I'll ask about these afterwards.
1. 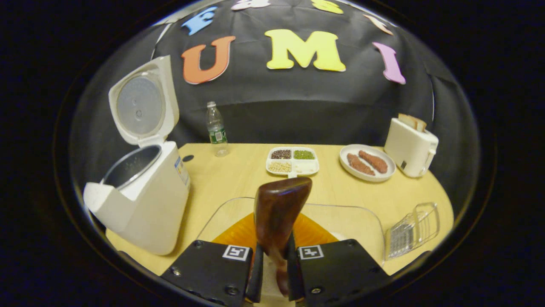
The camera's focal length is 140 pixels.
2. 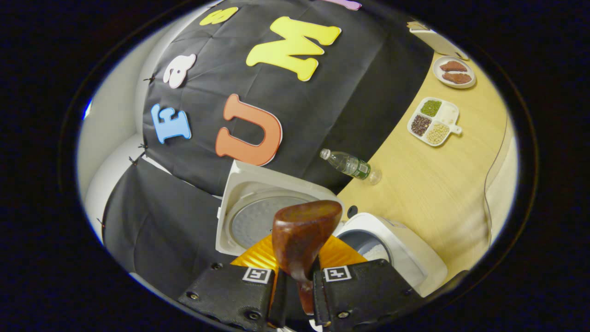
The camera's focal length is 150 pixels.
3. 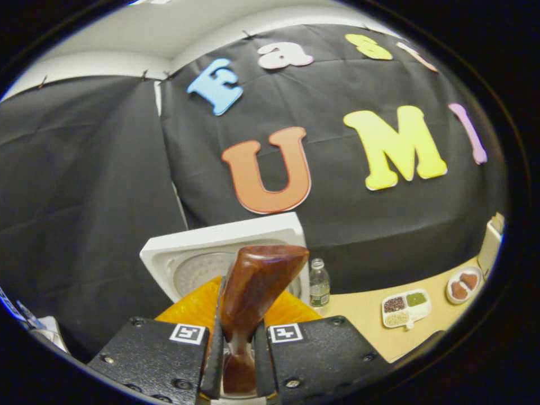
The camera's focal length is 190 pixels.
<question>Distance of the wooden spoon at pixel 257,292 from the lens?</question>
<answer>66 mm</answer>
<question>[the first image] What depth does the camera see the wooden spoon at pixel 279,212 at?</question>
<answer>66 mm</answer>
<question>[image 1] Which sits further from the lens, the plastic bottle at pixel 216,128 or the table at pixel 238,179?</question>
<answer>The plastic bottle</answer>
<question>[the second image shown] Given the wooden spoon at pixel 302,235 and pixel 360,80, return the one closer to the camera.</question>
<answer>The wooden spoon at pixel 302,235</answer>
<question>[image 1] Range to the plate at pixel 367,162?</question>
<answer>386 mm</answer>
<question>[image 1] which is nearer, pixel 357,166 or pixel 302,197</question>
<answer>Pixel 302,197</answer>
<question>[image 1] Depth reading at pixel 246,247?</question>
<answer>70 mm</answer>
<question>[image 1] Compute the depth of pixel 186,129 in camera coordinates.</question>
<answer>607 mm</answer>
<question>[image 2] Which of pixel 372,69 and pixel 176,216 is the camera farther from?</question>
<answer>Pixel 176,216</answer>
